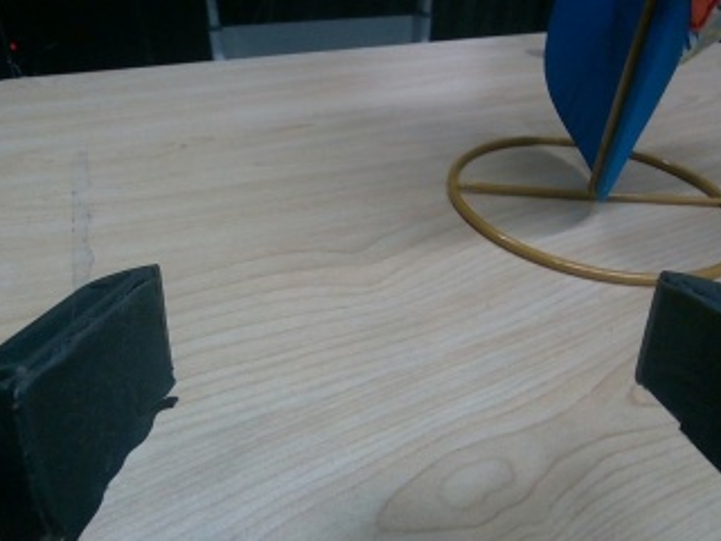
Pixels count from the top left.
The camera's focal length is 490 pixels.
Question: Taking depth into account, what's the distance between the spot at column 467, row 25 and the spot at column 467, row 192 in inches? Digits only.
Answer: 82.0

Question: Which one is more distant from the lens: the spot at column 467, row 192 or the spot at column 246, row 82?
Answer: spot at column 246, row 82

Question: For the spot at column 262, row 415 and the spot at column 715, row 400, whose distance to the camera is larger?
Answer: spot at column 262, row 415

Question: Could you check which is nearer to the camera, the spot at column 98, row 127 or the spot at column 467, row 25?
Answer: spot at column 98, row 127

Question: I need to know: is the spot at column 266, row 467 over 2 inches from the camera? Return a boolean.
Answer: true

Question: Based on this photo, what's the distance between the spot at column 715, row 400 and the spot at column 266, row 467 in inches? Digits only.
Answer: 4.6

